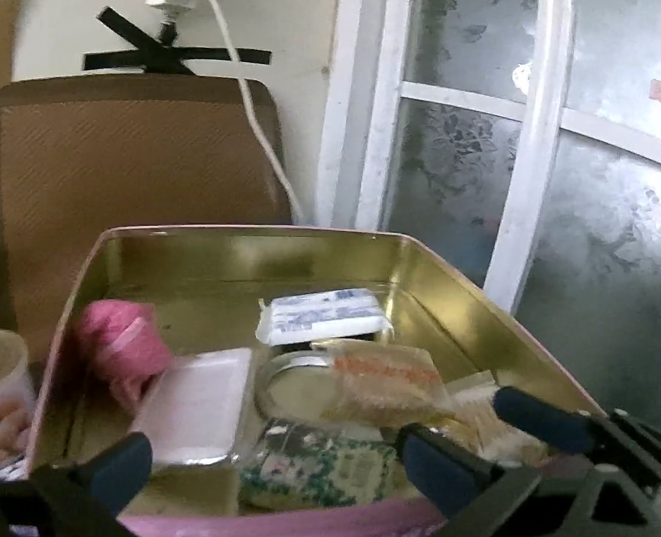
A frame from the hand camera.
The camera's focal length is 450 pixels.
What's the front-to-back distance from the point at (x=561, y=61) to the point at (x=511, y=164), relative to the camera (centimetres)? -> About 10.7 cm
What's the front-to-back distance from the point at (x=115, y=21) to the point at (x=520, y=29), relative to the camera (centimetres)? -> About 6.1 cm
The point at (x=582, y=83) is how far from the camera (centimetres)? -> About 37.4 cm
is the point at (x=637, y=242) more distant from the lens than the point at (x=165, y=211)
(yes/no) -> No
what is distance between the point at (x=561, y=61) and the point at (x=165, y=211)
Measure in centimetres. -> About 44.3 cm
